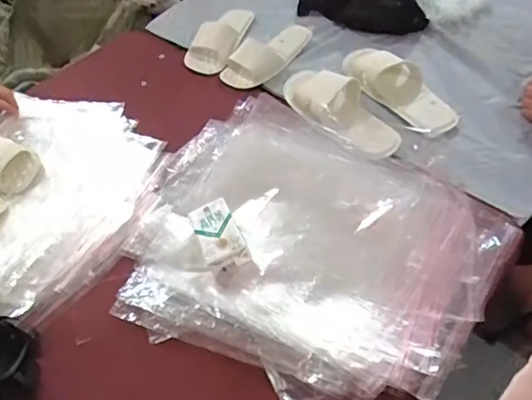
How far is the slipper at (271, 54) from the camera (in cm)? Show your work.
Opposite edges: (234, 88), (298, 24)
Actual span across the line of sight: about 19.2 cm
Span in the image = sqrt((298 - 234)^2 + (88 - 24)^2) = 91 px
Focal length: about 480 px
Distance from the camera = focal length * actual span / span in the image = 480 * 19.2 / 91 = 101.3 cm
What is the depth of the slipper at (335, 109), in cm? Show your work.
Opposite edges: (292, 75), (401, 142)
Actual span across the line of sight: about 24.0 cm
Span in the image = sqrt((401 - 292)^2 + (142 - 75)^2) = 128 px
Distance from the camera = focal length * actual span / span in the image = 480 * 24.0 / 128 = 90.0 cm
